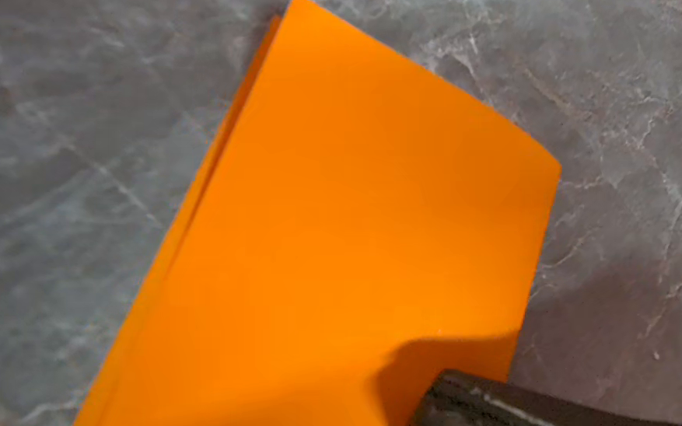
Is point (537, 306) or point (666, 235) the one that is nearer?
point (537, 306)

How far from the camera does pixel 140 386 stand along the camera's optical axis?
0.289ft

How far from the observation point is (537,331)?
4.76 inches

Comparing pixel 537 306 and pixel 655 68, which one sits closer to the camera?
pixel 537 306

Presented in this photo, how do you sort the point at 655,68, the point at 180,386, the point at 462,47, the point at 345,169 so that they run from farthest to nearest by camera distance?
the point at 655,68, the point at 462,47, the point at 345,169, the point at 180,386

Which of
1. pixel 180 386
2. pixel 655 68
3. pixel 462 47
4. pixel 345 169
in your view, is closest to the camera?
pixel 180 386

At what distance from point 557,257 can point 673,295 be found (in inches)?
1.95

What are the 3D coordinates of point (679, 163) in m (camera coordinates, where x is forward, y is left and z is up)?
(0.165, -0.117, 0.016)

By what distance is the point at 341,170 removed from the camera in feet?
0.36

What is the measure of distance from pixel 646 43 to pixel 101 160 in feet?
0.58

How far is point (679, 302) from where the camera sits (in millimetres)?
145

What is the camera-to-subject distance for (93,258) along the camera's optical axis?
0.303 ft

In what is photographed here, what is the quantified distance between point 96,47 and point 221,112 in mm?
22

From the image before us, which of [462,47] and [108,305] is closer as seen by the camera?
[108,305]

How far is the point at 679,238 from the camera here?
6.05 inches

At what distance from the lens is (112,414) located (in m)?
0.09

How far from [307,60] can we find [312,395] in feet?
0.21

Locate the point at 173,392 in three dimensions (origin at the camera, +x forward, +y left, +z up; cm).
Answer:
(8.9, 2.6, -2.8)

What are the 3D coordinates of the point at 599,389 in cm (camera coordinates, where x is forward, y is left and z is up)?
(12.2, -6.7, -4.3)

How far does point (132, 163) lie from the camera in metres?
0.10

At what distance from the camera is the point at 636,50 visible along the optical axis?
174mm

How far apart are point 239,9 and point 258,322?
0.06m

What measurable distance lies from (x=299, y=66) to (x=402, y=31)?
0.105 ft
